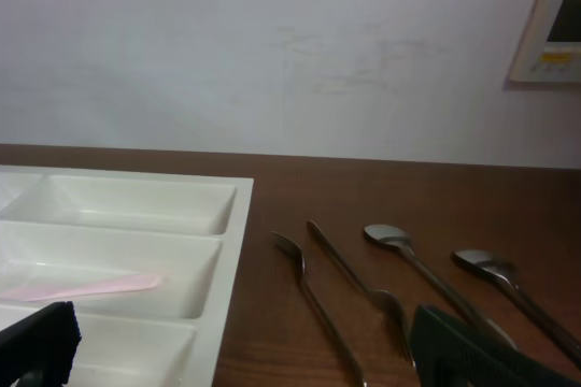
<question>Looking at this photo's reflection in a mirror, which side of the picture is the tray at pixel (86,226) on, right or left?</question>
<answer>right</answer>
<question>Which way does the tray at pixel (86,226) travel if it's shoved inward, toward the photo's middle, right or left?</question>
<answer>right</answer>
